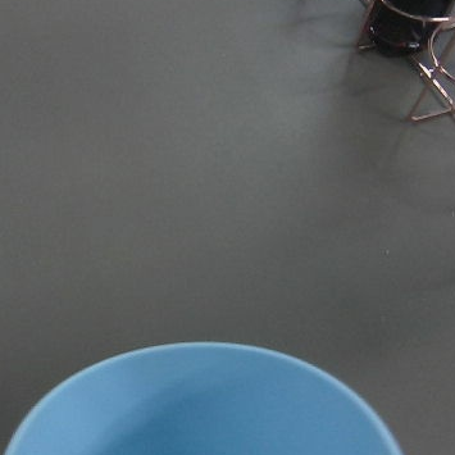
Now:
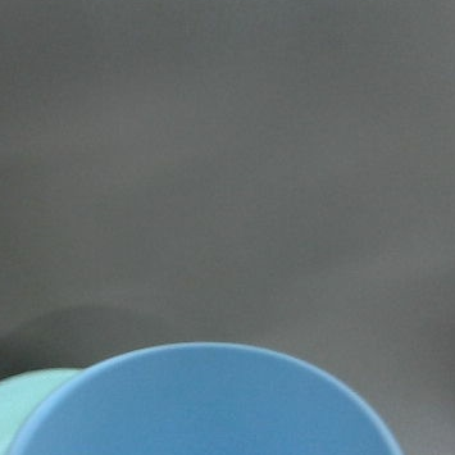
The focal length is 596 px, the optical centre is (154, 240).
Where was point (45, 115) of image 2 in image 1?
hidden
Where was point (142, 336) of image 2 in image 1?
out of view
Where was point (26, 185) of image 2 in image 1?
out of view
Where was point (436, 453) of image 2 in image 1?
out of view
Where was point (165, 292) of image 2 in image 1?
out of view
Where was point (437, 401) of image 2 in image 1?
out of view
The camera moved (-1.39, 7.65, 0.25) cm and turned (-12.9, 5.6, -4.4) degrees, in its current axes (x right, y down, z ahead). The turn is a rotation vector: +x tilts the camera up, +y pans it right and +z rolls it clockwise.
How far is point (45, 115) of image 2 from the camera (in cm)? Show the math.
Same point in image 1: hidden, so can't triangulate
Depth by eye ≈ 35.8 cm
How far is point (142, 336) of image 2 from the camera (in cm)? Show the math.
Same point in image 1: out of view, so can't triangulate
Depth by eye ≈ 33.4 cm
